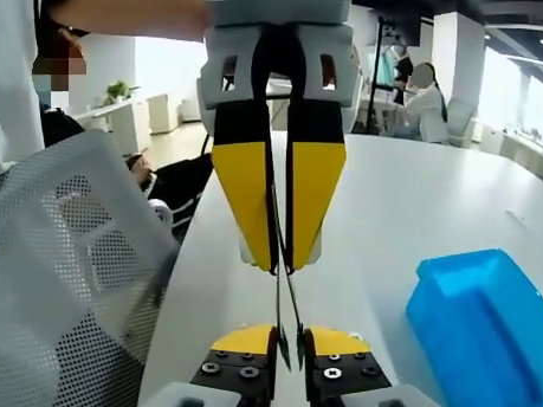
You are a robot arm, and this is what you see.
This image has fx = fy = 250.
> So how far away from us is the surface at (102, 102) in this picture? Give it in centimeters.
281.9 cm
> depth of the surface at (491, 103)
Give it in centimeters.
288.1 cm
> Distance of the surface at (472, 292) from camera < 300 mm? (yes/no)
yes
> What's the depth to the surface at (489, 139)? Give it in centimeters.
213.0 cm
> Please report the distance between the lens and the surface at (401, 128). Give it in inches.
80.7 in
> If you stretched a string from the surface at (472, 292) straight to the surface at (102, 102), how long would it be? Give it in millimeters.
4077 mm
